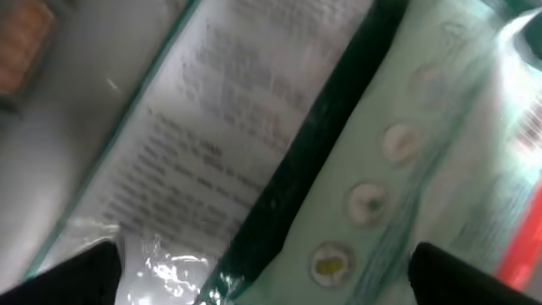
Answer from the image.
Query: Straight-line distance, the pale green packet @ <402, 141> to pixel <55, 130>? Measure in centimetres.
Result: 11.4cm
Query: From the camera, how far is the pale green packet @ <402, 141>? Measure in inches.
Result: 4.1in
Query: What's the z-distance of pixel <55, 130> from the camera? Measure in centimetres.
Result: 9.5cm
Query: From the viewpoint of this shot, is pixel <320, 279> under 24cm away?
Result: Yes
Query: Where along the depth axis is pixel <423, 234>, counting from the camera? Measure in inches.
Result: 4.2in
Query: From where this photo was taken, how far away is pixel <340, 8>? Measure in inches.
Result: 4.4in
